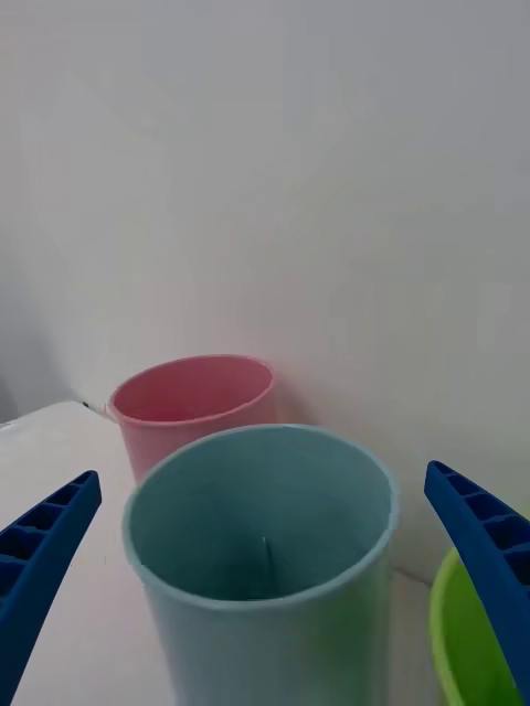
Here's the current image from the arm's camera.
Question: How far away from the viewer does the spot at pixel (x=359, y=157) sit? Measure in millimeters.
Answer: Its depth is about 346 millimeters.

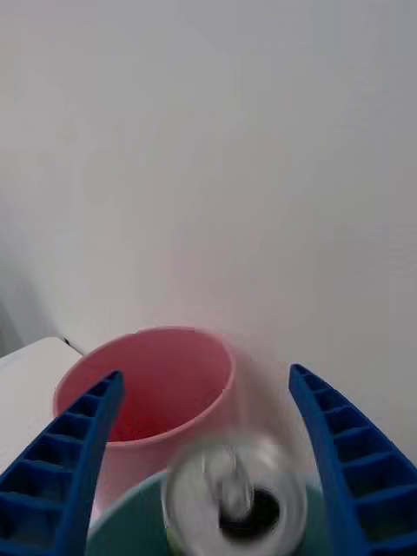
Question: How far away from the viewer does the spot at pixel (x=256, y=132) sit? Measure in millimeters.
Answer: Its depth is about 254 millimeters.

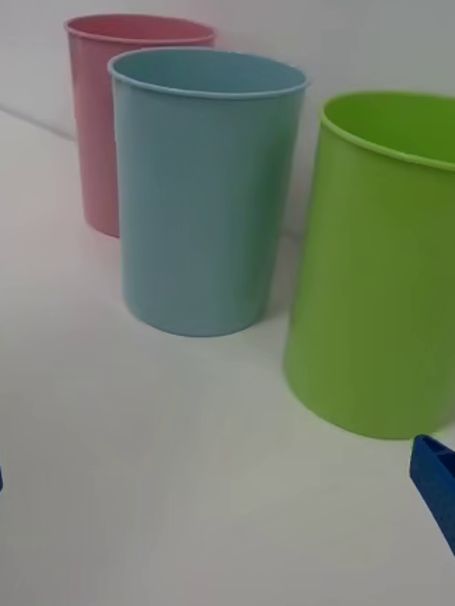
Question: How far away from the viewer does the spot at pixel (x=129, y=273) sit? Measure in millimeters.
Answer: Its depth is about 511 millimeters.

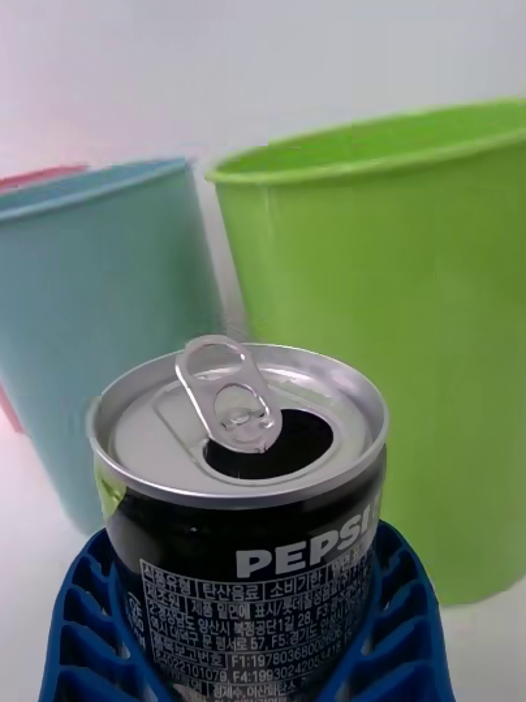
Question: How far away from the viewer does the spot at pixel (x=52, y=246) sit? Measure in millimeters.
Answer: Its depth is about 245 millimeters.

